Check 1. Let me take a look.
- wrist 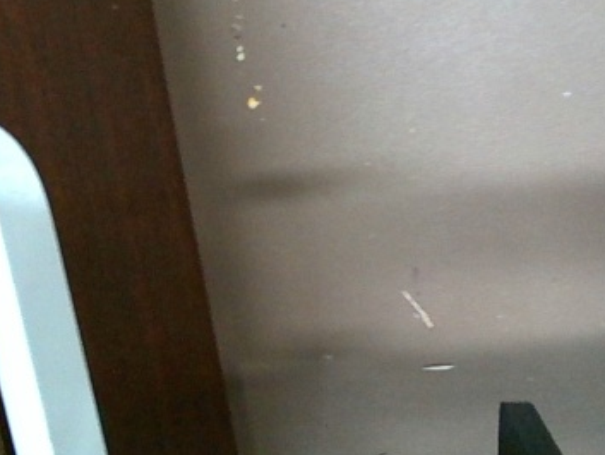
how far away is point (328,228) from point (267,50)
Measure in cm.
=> roughly 7.2 centimetres
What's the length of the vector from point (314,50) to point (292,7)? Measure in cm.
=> roughly 1.8 centimetres
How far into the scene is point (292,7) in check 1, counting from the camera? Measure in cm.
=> roughly 24.1 centimetres
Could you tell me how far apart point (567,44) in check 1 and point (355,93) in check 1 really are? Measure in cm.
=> roughly 7.6 centimetres
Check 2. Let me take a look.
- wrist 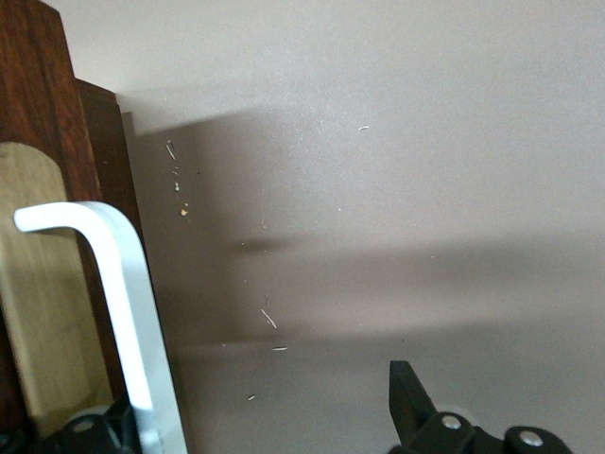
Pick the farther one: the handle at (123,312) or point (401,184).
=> point (401,184)
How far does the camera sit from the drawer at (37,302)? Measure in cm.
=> roughly 12.1 centimetres
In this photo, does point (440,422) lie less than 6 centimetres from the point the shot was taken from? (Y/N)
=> N
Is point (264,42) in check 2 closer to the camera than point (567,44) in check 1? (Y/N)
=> N
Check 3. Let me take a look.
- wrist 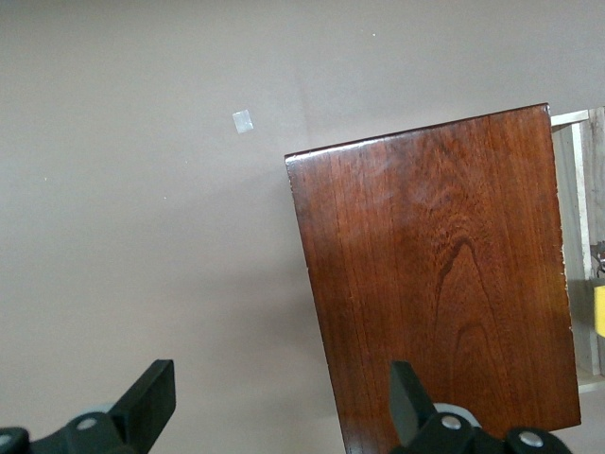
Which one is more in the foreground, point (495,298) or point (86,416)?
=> point (86,416)
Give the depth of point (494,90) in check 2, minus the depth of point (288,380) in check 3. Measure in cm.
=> -38.1 centimetres
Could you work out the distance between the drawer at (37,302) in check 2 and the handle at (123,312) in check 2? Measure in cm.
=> roughly 3.6 centimetres
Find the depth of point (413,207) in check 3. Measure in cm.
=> roughly 35.6 centimetres
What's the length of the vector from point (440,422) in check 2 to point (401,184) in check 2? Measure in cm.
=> roughly 16.2 centimetres
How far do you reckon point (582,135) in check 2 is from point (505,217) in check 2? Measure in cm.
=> roughly 6.3 centimetres
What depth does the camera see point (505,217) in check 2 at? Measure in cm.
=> roughly 23.0 centimetres
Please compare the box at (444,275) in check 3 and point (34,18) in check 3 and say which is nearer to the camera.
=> the box at (444,275) in check 3
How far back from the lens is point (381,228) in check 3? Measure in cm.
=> roughly 35.9 centimetres
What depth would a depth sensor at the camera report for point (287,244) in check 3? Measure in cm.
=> roughly 57.2 centimetres
